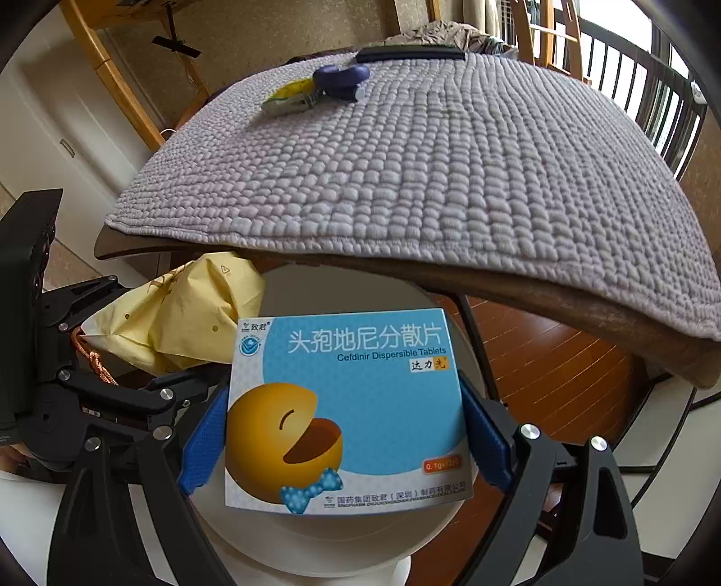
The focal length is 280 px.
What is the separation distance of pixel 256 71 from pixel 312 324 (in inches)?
98.05

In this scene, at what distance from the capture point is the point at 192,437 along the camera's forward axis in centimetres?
6.8

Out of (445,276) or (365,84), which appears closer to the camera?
(445,276)

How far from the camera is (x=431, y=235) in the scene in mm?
131

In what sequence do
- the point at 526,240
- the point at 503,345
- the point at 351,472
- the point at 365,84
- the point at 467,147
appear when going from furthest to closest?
1. the point at 503,345
2. the point at 365,84
3. the point at 467,147
4. the point at 526,240
5. the point at 351,472

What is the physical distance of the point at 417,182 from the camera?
5.90 inches

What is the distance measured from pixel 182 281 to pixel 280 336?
71 mm

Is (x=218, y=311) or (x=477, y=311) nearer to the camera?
(x=218, y=311)

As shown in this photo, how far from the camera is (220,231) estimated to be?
0.556 ft

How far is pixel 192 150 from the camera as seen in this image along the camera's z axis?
0.859 feet

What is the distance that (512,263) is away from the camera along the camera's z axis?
0.115 m

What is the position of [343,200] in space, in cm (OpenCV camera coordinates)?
(-0.2, -6.0, 15.5)

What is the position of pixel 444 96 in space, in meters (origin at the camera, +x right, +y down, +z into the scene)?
(0.093, -0.198, 0.199)

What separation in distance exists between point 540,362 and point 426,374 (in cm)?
97.4

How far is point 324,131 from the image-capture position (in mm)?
199

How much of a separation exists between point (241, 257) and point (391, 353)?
10.6 cm

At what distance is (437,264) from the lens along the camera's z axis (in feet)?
0.418
